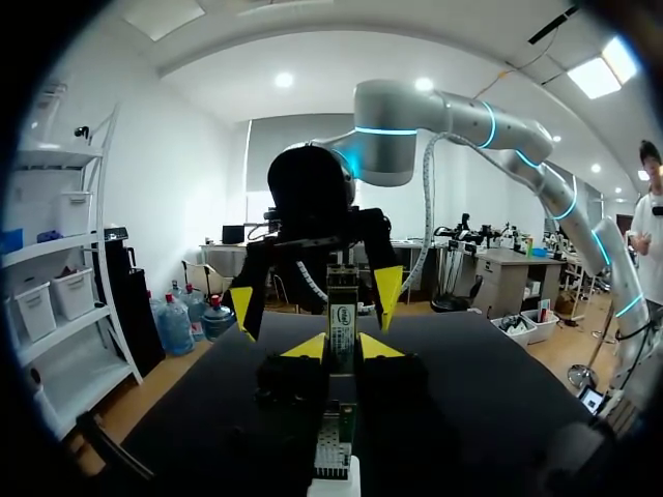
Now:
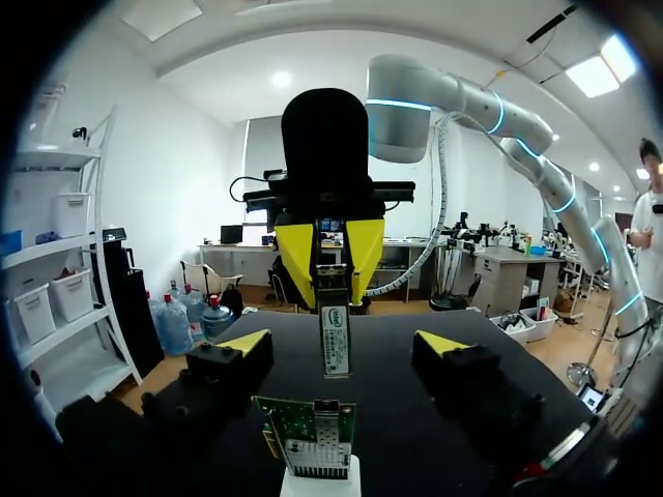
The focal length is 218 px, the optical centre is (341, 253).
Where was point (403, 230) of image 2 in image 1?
[405, 230]
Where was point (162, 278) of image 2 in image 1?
[163, 277]
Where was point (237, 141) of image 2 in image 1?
[239, 141]
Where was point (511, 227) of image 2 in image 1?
[512, 228]
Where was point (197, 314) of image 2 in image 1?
[198, 314]
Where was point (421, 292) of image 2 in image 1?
[422, 293]
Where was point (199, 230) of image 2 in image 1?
[201, 230]
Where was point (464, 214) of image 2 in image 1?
[466, 216]
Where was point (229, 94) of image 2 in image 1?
[231, 95]
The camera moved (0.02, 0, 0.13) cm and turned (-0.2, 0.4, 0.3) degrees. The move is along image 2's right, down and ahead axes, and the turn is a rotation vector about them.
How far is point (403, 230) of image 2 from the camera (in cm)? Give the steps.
In image 1: (405, 230)
Lens distortion: small
With the camera's turn undone = (405, 230) rotated by (0.2, -0.4, -0.3) degrees = (403, 229)
Shift in y = 229 - 230 = -1 px, too small to triangulate
Depth by eye ≈ 279.3 cm
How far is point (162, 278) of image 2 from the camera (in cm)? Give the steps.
In image 1: (163, 277)
Lens distortion: too large to triangulate
Depth by eye ≈ 163.0 cm
